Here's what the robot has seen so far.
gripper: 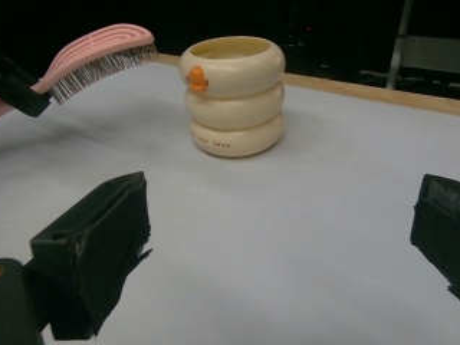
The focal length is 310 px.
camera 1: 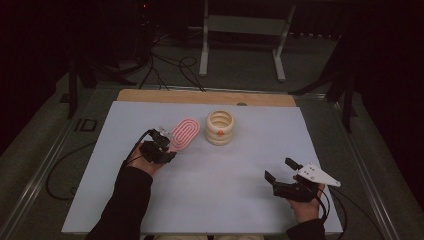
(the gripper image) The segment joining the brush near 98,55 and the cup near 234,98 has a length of 13.3 cm.
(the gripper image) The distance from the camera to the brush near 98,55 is 29.4 cm.
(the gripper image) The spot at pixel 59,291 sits 6.5 cm from the camera.
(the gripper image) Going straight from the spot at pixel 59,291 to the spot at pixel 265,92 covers 25.3 cm.
